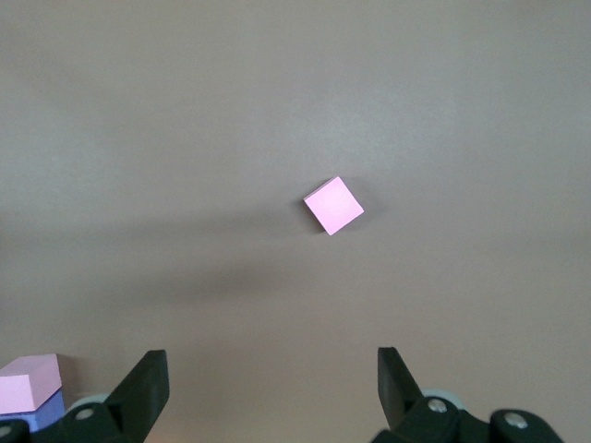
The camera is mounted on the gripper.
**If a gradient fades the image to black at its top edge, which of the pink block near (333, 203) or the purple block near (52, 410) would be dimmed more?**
The pink block

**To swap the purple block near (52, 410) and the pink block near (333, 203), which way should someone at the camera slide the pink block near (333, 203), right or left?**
Left

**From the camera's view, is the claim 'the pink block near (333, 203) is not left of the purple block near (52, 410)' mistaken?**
No

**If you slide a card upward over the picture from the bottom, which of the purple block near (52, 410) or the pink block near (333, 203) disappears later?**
The pink block

